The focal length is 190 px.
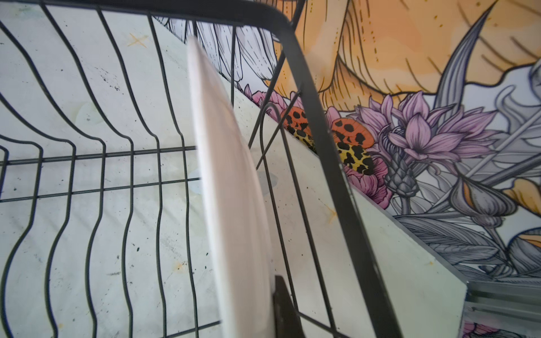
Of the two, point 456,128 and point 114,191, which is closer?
point 456,128

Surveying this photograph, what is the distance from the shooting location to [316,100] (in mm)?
106

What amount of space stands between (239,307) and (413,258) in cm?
29.1

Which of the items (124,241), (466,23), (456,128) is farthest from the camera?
(124,241)

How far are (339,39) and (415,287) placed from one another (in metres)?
0.29

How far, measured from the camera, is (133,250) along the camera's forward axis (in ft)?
0.64

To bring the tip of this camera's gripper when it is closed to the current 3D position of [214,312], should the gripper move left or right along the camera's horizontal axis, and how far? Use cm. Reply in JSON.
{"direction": "left", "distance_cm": 5.0}

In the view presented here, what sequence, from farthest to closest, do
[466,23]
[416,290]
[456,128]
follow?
[416,290] → [456,128] → [466,23]

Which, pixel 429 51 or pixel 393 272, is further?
pixel 393 272

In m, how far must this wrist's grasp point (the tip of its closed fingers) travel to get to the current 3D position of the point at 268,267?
0.009

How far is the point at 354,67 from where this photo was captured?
0.19 meters

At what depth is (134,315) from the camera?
17.9cm

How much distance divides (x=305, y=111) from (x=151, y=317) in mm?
220

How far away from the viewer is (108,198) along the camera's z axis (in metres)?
0.21

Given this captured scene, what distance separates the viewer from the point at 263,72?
261mm

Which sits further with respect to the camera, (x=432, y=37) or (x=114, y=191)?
(x=114, y=191)

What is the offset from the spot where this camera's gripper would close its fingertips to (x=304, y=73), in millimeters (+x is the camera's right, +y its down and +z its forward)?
(25, -110, 20)

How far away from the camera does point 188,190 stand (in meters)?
0.23

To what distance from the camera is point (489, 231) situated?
0.713 ft

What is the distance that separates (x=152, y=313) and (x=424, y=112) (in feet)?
1.03

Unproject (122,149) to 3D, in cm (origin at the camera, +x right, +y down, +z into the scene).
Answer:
(-17.0, -3.3, 22.6)

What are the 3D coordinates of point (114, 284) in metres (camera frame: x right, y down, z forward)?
(-0.146, 0.095, 0.183)

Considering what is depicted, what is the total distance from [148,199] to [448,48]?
0.30 meters

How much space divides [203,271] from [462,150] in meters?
0.28

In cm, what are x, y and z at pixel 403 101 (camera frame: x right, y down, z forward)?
(13.3, -6.9, 18.1)

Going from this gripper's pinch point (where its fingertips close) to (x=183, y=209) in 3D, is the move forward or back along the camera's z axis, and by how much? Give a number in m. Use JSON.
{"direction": "forward", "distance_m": 0.124}

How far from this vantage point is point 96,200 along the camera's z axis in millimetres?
203
